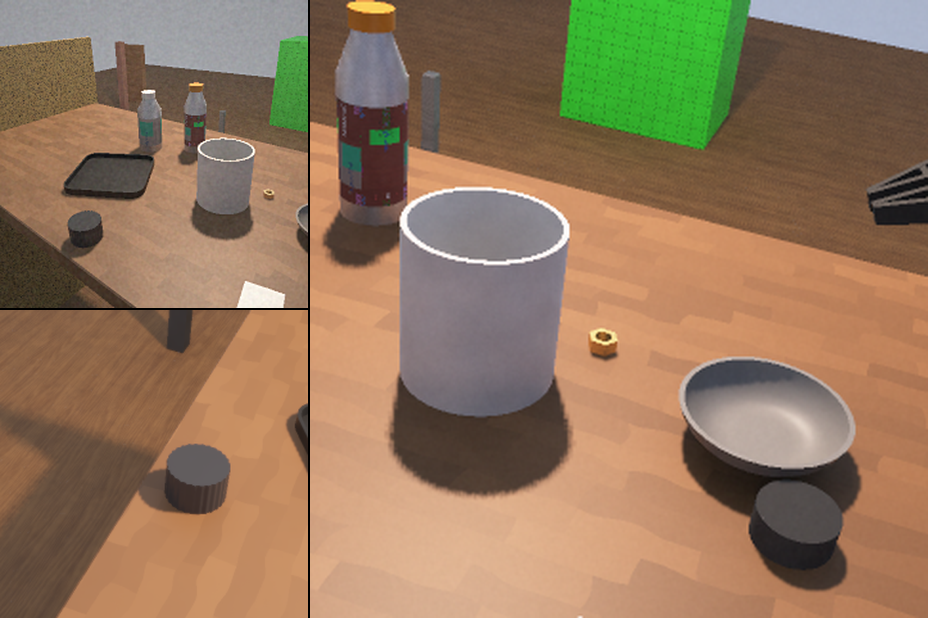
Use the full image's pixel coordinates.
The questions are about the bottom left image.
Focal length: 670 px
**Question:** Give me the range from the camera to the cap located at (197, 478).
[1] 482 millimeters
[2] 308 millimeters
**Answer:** [1] 482 millimeters

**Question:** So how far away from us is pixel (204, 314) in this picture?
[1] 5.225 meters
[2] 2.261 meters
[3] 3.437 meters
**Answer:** [2] 2.261 meters

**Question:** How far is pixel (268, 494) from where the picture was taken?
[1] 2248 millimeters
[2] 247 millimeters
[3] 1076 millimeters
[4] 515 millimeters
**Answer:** [4] 515 millimeters

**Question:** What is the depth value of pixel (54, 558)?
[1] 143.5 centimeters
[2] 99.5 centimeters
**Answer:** [1] 143.5 centimeters

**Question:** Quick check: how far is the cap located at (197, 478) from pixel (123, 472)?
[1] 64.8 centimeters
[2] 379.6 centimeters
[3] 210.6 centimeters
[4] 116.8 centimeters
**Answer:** [4] 116.8 centimeters

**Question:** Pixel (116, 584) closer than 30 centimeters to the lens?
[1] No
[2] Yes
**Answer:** [1] No

